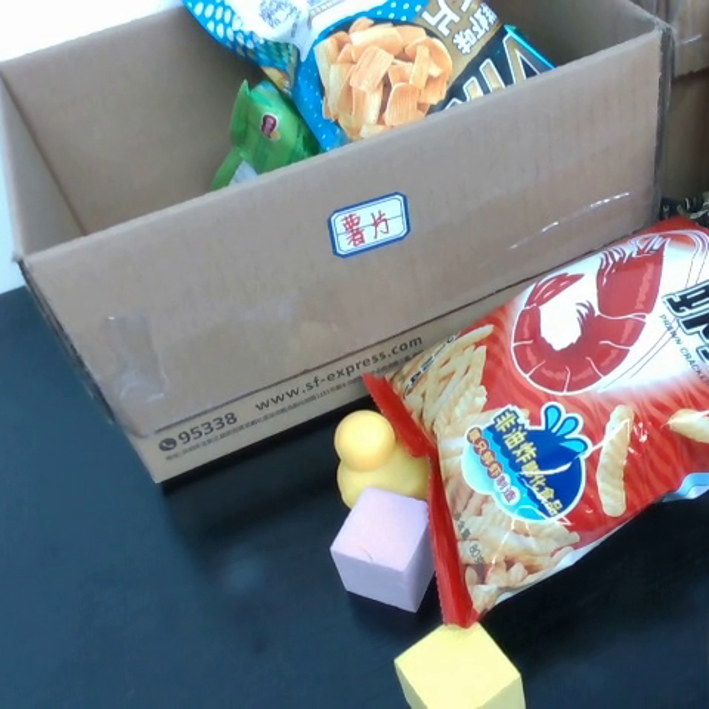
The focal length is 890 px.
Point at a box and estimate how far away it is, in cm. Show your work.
Pixel: (232, 312)
Opposite edges: (32, 286), (661, 86)
Apparent span = √((661 - 32)² + (286 - 86)²) = 660 px
Actual span ≈ 30.4 cm
Depth = focal length × actual span / apparent span = 890 × 30.4 / 660 = 41.0 cm
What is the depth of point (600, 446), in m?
0.36
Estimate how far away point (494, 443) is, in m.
0.37
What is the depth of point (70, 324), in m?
0.38
